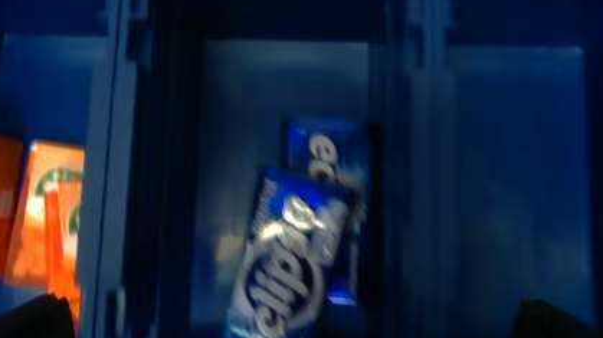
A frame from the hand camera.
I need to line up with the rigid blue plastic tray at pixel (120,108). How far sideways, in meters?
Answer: left: 0.056 meters
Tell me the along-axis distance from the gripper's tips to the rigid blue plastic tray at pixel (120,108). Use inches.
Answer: 2.4 inches
